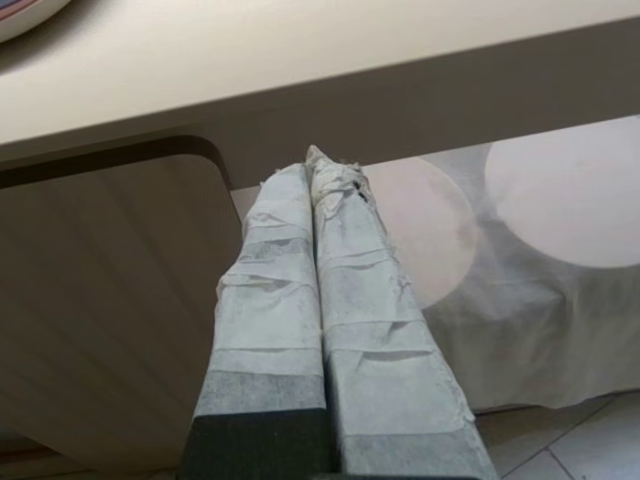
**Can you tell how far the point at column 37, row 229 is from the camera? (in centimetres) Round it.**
39 centimetres from the camera.

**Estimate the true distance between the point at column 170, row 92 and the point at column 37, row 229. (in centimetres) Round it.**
Roughly 15 centimetres in a straight line.

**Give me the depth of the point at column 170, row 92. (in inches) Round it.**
Somewhere near 13 inches.

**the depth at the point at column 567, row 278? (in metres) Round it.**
Depth: 0.71 metres.

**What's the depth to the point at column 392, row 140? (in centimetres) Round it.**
40 centimetres from the camera.

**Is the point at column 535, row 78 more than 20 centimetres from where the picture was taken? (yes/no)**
yes

